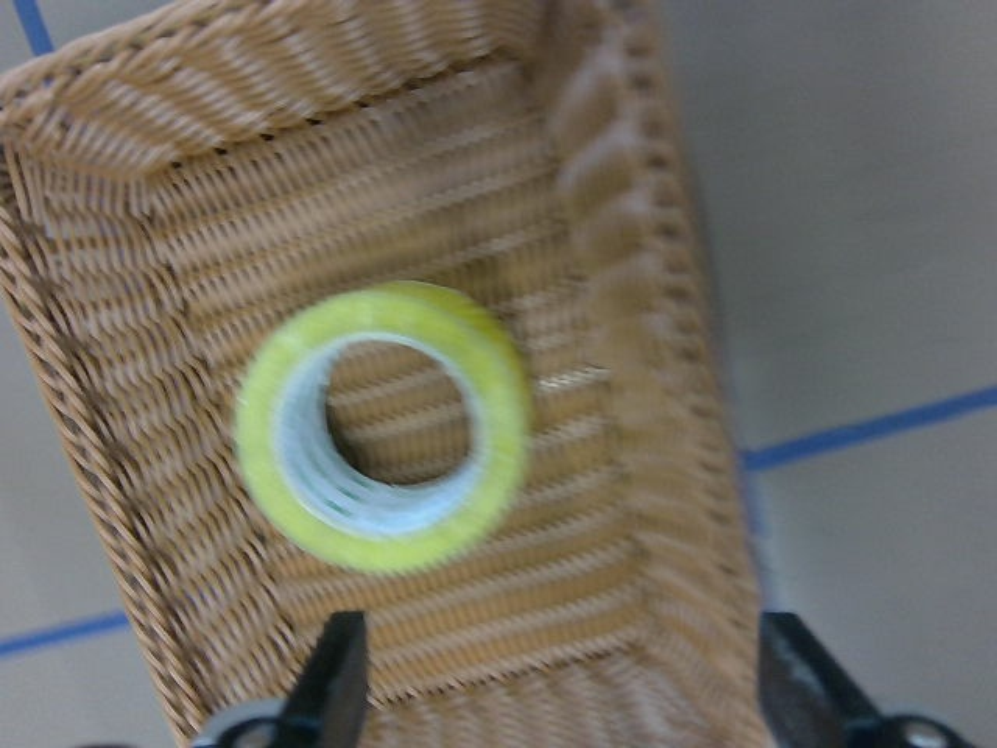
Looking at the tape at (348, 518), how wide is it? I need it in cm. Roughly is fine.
11 centimetres
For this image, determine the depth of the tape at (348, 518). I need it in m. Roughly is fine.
0.28 metres
